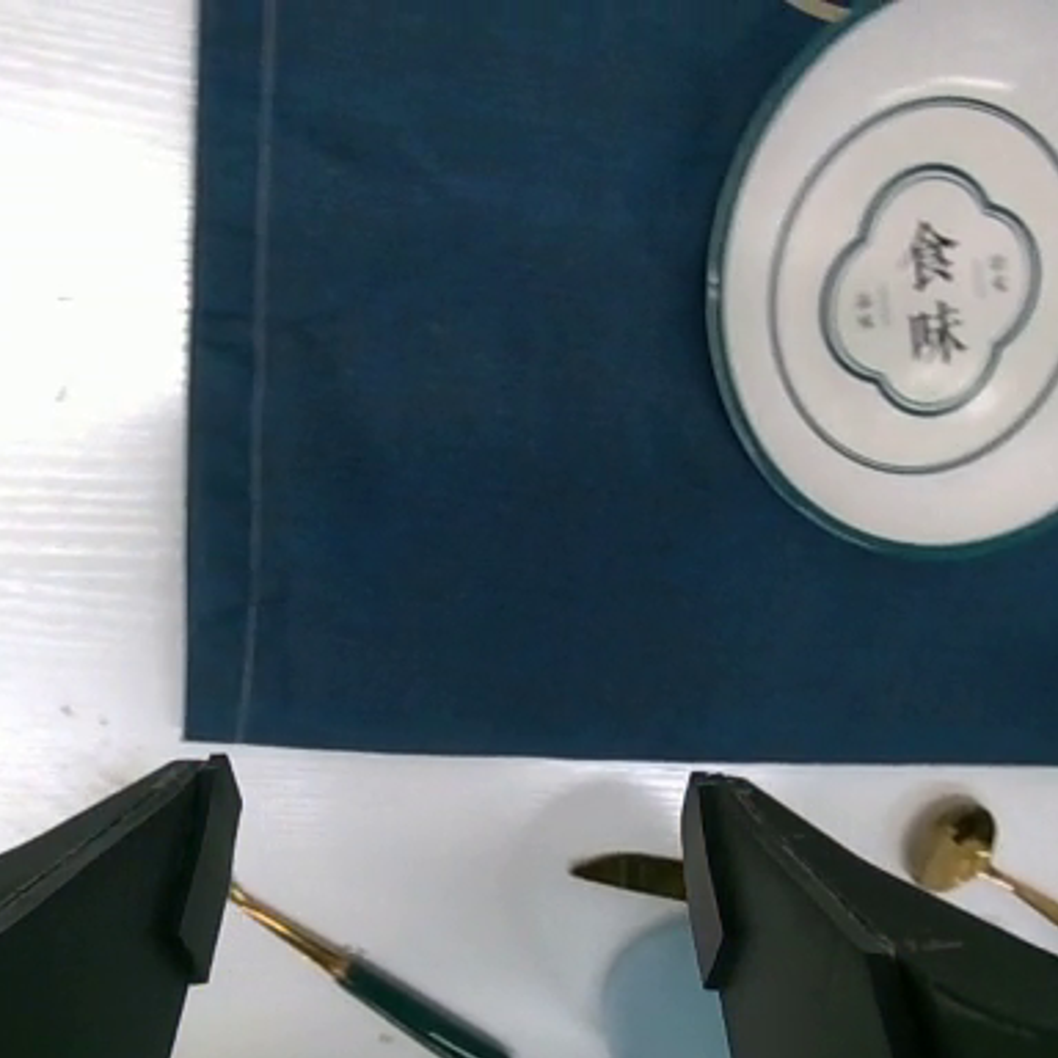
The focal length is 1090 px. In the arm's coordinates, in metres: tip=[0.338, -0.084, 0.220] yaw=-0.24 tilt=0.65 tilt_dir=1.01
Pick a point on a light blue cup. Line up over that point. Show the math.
Light blue cup: pixel (657, 1012)
Where the gripper would land: (332, 551)
Error right in the picture ≈ 0.104 m
Error up in the picture ≈ -0.162 m
Picture right, in the arm's axes = (cos(yaw), sin(yaw)) = (cos(-0.24), sin(-0.24)) = (0.971, -0.238)
Picture up, in the arm's axes = (-sin(yaw), cos(yaw)) = (0.238, 0.971)
Move = error right * picture right + error up * picture up = 0.104 * (0.971, -0.238) + (-0.162) * (0.238, 0.971) = (0.062, -0.182) m
Target = tip + move = (0.338, -0.084) + (0.062, -0.182) = (0.400, -0.266) m
Length of the move = sqrt(0.062^2 + (-0.182)^2) = 0.192 m
Lined up before the move (within 0.02 m)? 0.192 >= 0.02, so no
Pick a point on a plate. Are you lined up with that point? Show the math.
Plate: pixel (965, 241)
Where the gripper would land: (332, 551)
Error right in the picture ≈ 0.210 m
Error up in the picture ≈ 0.098 m
Picture right, in the arm's axes = (cos(yaw), sin(yaw)) = (cos(-0.24), sin(-0.24)) = (0.971, -0.238)
Picture up, in the arm's axes = (-sin(yaw), cos(yaw)) = (0.238, 0.971)
Move = error right * picture right + error up * picture up = 0.210 * (0.971, -0.238) + 0.098 * (0.238, 0.971) = (0.227, 0.045) m
Target = tip + move = (0.338, -0.084) + (0.227, 0.045) = (0.565, -0.039) m
Length of the move = sqrt(0.227^2 + 0.045^2) = 0.231 m
Lined up (within 0.02 m)? 0.231 >= 0.02, so no
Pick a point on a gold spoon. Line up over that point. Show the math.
Gold spoon: pixel (951, 847)
Where the gripper would land: (332, 551)
Error right in the picture ≈ 0.236 m
Error up in the picture ≈ -0.124 m
Picture right, in the arm's axes = (cos(yaw), sin(yaw)) = (cos(-0.24), sin(-0.24)) = (0.971, -0.238)
Picture up, in the arm's axes = (-sin(yaw), cos(yaw)) = (0.238, 0.971)
Move = error right * picture right + error up * picture up = 0.236 * (0.971, -0.238) + (-0.124) * (0.238, 0.971) = (0.200, -0.177) m
Target = tip + move = (0.338, -0.084) + (0.200, -0.177) = (0.538, -0.261) m
Length of the move = sqrt(0.200^2 + (-0.177)^2) = 0.267 m
Lined up before the move (within 0.02 m)? 0.267 >= 0.02, so no
